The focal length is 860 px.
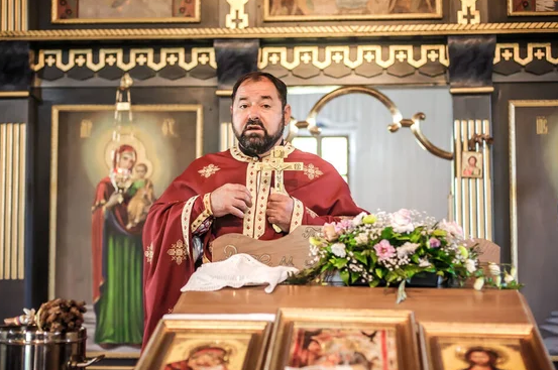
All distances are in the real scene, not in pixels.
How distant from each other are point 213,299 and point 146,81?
495cm

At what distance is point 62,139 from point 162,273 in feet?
12.6

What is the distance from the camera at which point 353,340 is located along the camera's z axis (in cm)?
246

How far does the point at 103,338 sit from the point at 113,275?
0.54 m

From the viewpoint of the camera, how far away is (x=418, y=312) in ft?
8.67

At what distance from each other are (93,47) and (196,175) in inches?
129

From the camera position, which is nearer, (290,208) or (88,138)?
(290,208)

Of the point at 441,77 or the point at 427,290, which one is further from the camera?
the point at 441,77

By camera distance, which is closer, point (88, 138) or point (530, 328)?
point (530, 328)

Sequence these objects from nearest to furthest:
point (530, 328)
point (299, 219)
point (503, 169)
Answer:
point (530, 328), point (299, 219), point (503, 169)

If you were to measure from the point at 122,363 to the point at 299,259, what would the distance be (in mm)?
4292

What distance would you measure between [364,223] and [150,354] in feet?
3.80

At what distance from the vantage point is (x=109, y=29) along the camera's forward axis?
7420 mm

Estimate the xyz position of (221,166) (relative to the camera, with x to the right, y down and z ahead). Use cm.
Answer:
(-32, -10, 471)

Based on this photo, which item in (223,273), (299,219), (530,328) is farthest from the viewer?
(299,219)

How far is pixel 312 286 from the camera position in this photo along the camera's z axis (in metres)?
2.98

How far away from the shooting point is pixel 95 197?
7533mm

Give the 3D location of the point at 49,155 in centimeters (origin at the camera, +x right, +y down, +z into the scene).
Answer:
(-202, -26, 756)

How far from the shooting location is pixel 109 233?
748 cm

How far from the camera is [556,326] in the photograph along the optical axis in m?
7.15

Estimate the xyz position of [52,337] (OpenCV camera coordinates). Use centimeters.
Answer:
(-99, 67, 377)

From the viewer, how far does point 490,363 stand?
234 centimetres

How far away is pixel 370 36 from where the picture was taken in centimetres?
732
